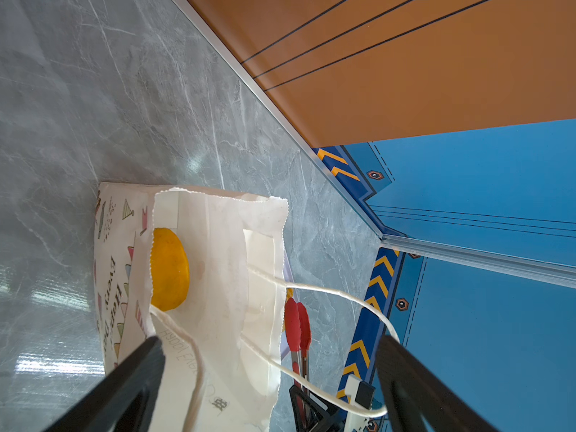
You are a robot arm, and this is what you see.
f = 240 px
lens-to-spot at pixel (x=198, y=81) distance: 41.6 cm
front-most of the spot at pixel (x=503, y=302), the spot at pixel (x=397, y=179): the spot at pixel (x=397, y=179)
lens-to-spot at pixel (x=331, y=39) distance: 38.2 cm
the spot at pixel (x=424, y=213) depth value: 76.5 cm
